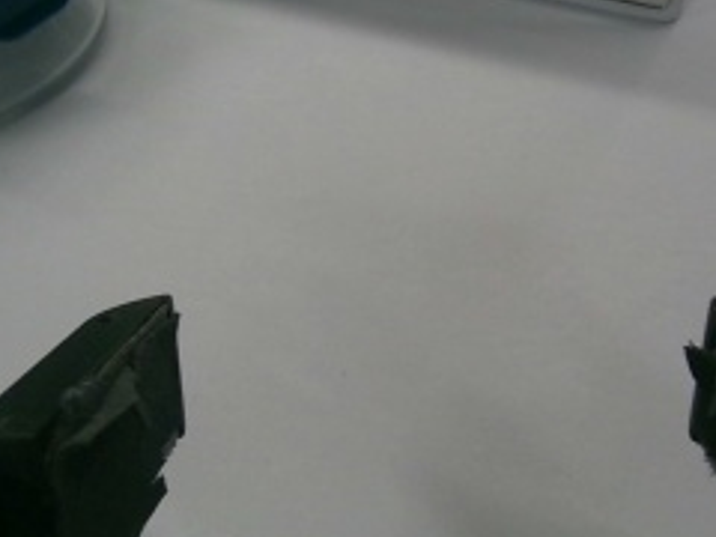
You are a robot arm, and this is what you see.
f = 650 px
I need to know which of the surface at (52,4) and the surface at (314,511) is farther from the camera. Answer in a sentence.
Answer: Of the surface at (52,4) and the surface at (314,511), the one farther from the camera is the surface at (52,4).
How far away from the viewer does the surface at (323,484) sit, in meters? Answer in a sentence.
Answer: The surface at (323,484) lies at roughly 0.152m from the camera.
How far does the surface at (264,386) lie from the point of view of this shot, in meters? Answer in a sentence.
Answer: The camera's distance to the surface at (264,386) comes out to 0.170m.
Which one is closer to the lens, the surface at (201,85) or the surface at (162,514), in this image? Answer in a sentence.
Answer: Depth-wise, of the surface at (201,85) and the surface at (162,514), the nearer is the surface at (162,514).
